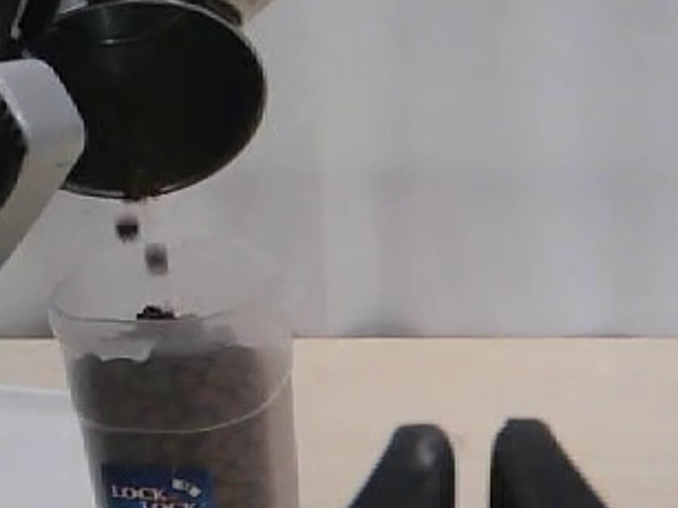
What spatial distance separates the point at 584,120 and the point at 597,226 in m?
0.073

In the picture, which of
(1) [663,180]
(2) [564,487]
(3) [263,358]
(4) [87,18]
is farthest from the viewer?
(1) [663,180]

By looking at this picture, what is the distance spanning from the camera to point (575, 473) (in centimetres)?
9.8

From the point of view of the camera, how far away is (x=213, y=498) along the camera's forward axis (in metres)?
0.377

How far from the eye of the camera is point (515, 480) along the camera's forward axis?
98mm

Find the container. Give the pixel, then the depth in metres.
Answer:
(184, 495), 0.377 metres

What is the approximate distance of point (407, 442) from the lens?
4.28 inches

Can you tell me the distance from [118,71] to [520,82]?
42.5 centimetres

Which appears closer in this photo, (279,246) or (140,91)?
(140,91)

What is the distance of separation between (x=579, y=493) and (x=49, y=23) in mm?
230

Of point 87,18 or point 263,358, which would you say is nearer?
point 87,18

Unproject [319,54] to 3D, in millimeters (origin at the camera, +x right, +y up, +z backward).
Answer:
(-12, 124, -676)

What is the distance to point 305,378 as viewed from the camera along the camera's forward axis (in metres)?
0.704

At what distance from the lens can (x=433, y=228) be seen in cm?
71.5

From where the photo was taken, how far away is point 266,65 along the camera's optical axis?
2.244 feet

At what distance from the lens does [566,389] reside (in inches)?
26.06

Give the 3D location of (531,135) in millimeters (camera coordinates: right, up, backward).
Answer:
(121, 75, -679)

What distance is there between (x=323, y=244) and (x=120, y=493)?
0.365m
